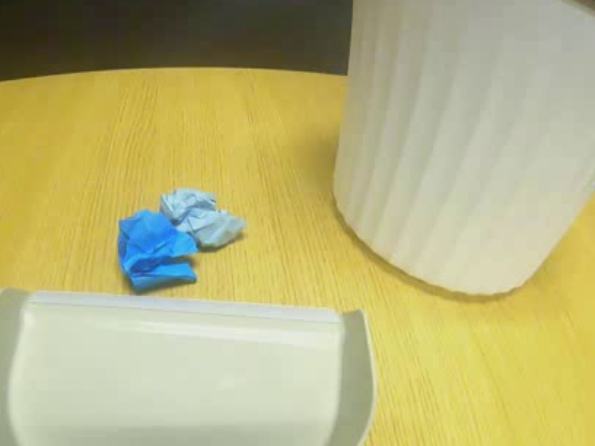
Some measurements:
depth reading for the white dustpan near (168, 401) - 20 centimetres
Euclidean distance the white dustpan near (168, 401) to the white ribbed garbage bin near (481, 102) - 23 centimetres
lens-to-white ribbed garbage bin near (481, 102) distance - 22 centimetres
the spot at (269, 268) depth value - 29 centimetres
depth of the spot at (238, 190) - 36 centimetres
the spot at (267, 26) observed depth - 55 centimetres
